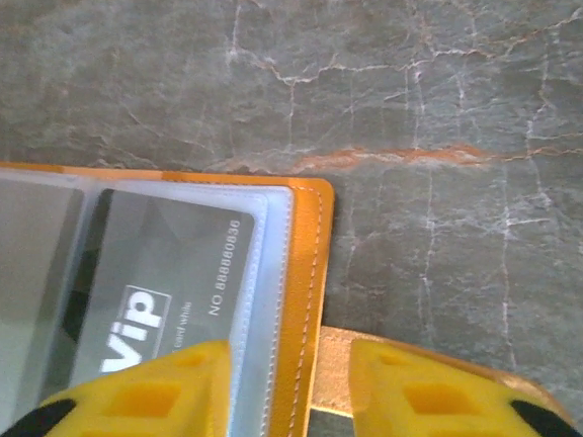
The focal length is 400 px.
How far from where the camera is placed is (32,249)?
0.130 m

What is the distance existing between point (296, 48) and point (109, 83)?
0.075m

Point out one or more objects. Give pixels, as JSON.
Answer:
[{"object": "clear sleeve", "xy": [261, 304]}]

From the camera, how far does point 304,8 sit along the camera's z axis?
0.435ft

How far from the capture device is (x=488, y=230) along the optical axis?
4.04 inches

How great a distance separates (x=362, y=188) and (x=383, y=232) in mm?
14

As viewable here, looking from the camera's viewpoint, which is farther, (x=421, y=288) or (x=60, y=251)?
(x=60, y=251)

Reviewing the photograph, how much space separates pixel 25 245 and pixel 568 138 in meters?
0.166

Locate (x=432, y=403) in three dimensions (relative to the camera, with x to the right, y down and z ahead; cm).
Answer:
(2.6, 3.4, 7.3)

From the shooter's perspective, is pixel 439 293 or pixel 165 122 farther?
pixel 165 122

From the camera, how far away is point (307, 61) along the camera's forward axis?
5.04 inches

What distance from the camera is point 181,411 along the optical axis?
0.203 feet

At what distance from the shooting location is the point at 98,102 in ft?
0.495

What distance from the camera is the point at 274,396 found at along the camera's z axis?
4.03 inches

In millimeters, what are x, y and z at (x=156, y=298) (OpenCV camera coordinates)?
(-39, 23, 115)

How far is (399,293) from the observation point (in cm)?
10.6

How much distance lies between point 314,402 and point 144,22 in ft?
0.486

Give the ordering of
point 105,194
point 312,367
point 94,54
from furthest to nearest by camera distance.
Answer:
point 94,54 > point 105,194 > point 312,367
